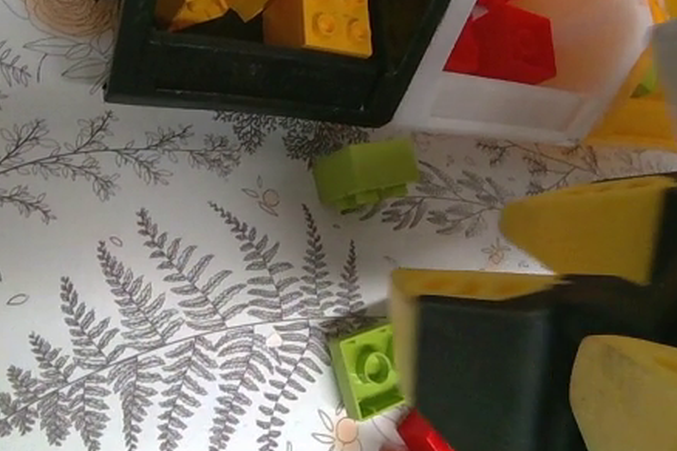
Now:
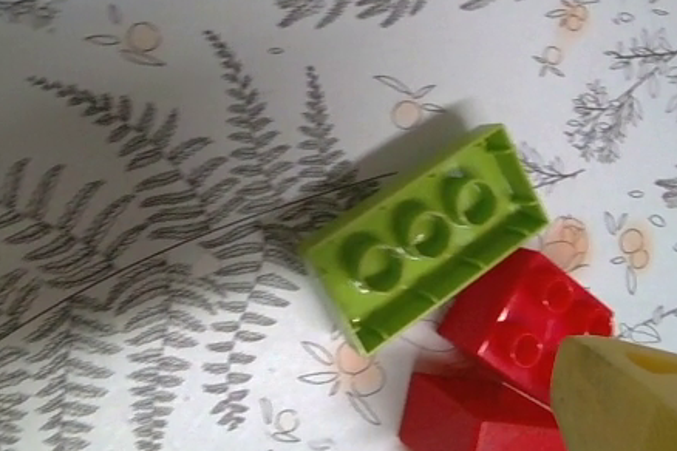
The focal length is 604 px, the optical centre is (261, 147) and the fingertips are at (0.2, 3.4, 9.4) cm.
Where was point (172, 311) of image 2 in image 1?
[249, 364]
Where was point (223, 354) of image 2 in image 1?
[271, 402]
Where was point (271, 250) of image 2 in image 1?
[311, 343]
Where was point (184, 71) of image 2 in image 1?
[287, 223]
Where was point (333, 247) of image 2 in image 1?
[353, 346]
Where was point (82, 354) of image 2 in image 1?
[193, 375]
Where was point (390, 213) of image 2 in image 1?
[386, 336]
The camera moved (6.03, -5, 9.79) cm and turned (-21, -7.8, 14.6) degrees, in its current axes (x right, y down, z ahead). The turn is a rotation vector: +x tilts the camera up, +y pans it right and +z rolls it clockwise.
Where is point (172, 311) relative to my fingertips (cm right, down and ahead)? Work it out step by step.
Same point in image 1: (249, 364)
Lens distortion: small
With the camera's turn undone = (249, 364) rotated by (21, 7.8, -14.6) degrees = (355, 123)
Shift in y = 123 - 311 = -188 px
Pixels from centre = 123 - 147 = -24 px
Depth = (focal length · move down - pixels from centre · move ahead) / shift = (604 · (-5) - (-24) · 9.79) / (-188) = (-3020 - (-234.96)) / (-188) = -2785.04 / (-188) = 14.8 cm
Right of the camera = (x - centre x) · depth / focal length = (172 - 261) · 14.8 / 604 = -2.2 cm
Down from the camera = (y - centre y) · depth / focal length = (311 - 147) · 14.8 / 604 = 4.0 cm
Offset = (right, down, depth) - fingertips = (-2.2, 4.0, 14.8) - (0.2, 3.4, 9.4) = (-2.4, 0.6, 5.4) cm
Between the fingers? no
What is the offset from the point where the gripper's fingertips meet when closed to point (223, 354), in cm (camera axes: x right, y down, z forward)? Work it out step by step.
Same point in image 1: (271, 402)
Lens distortion: small
With the camera's turn undone = (271, 402) rotated by (21, 7.8, -14.6) degrees = (383, 151)
Shift in y = 151 - 354 = -203 px
Pixels from centre = 151 - 147 = 4 px
Depth = (focal length · move down - pixels from centre · move ahead) / shift = (604 · (-5) - 4 · 9.79) / (-203) = (-3020 - 39.16) / (-203) = -3059.16 / (-203) = 15.1 cm
Right of the camera = (x - centre x) · depth / focal length = (223 - 261) · 15.1 / 604 = -0.9 cm
Down from the camera = (y - centre y) · depth / focal length = (354 - 147) · 15.1 / 604 = 5.2 cm
Offset = (right, down, depth) - fingertips = (-0.9, 5.2, 15.1) - (0.2, 3.4, 9.4) = (-1.1, 1.8, 5.7) cm
Between the fingers? no
